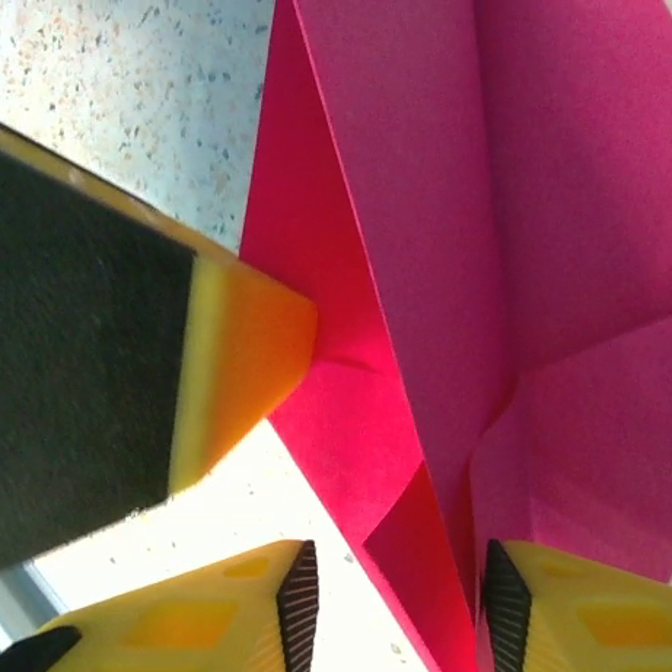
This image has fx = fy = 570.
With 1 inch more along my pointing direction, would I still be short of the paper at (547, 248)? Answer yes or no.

Yes

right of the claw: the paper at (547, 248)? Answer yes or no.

Yes

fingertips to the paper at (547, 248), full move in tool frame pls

28 mm right, 43 mm up, 38 mm forward

